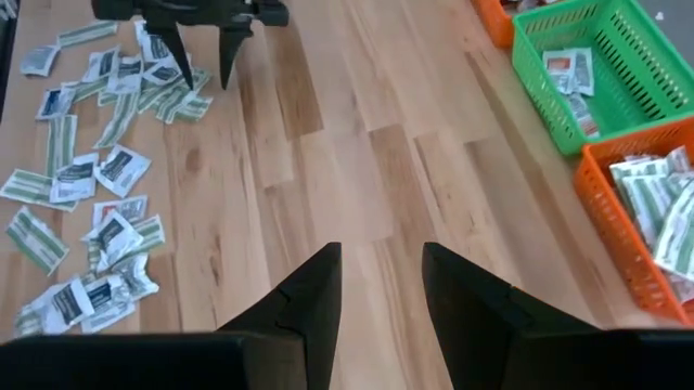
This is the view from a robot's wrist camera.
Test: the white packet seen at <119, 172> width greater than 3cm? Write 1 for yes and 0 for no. 1
